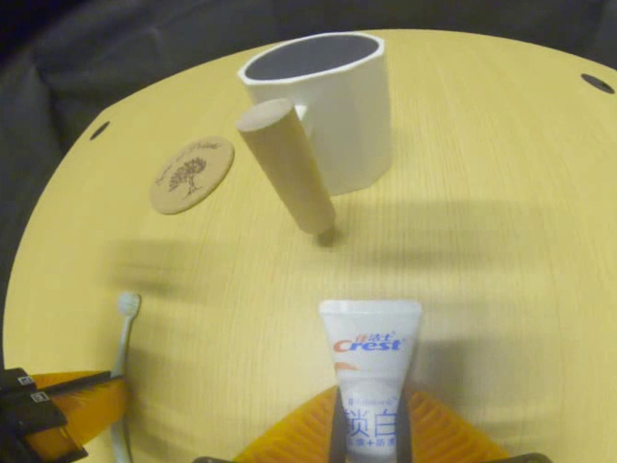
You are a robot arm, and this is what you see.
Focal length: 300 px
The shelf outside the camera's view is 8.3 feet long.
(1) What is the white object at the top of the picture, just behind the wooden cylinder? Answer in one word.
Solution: Mug
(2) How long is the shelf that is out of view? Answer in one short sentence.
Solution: The shelf is 8.3 feet long.
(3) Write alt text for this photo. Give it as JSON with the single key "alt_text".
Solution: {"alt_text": "A gripper with orange fingers holds a Crest tube over a light wooden table with a white mug, a round coaster and a toothbrush."}
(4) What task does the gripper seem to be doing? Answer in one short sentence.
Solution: It seems to be picking up or moving a tube of toothpaste.
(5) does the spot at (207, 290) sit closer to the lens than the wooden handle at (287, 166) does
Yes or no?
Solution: No
